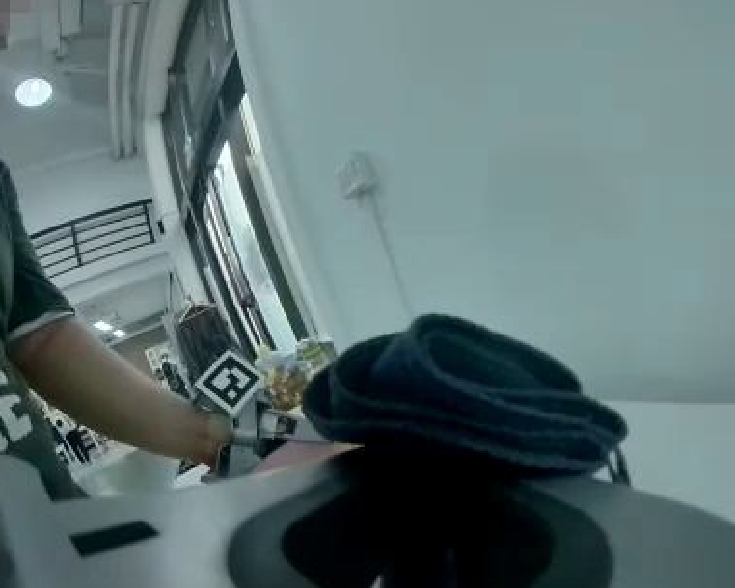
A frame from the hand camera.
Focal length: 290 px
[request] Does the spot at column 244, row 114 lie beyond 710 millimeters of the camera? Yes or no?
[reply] yes
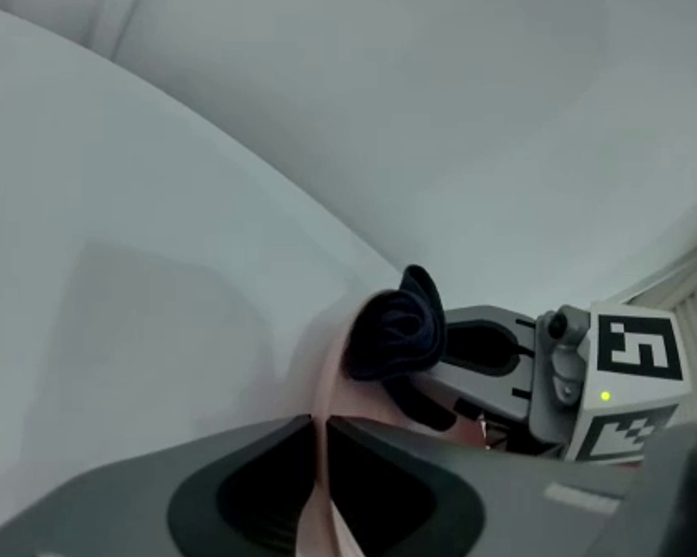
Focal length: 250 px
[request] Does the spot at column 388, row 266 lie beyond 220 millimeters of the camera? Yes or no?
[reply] yes
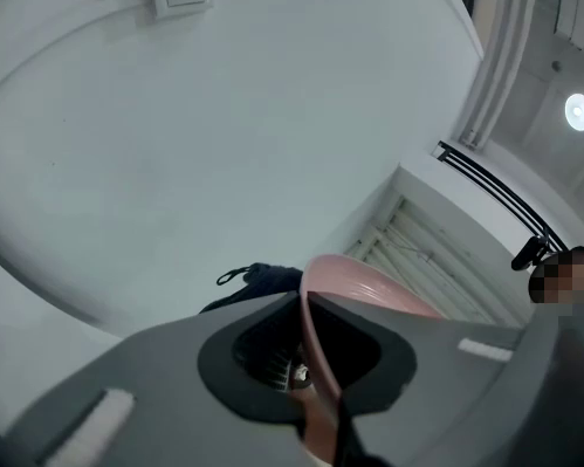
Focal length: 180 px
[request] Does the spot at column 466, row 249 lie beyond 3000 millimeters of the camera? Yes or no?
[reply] no
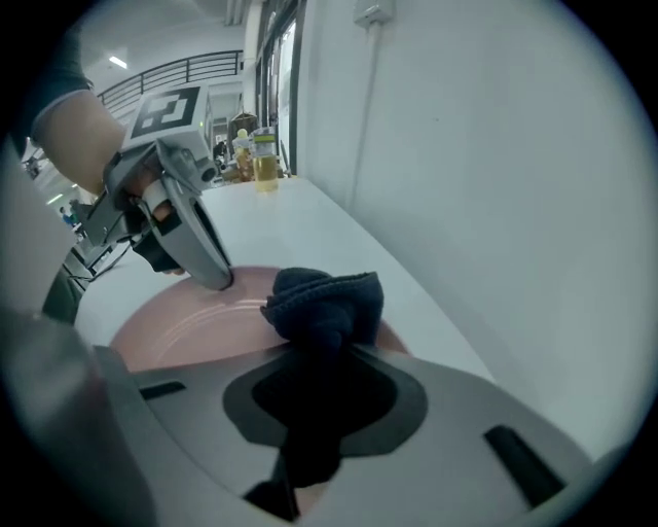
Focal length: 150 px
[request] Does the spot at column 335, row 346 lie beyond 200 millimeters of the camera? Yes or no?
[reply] no
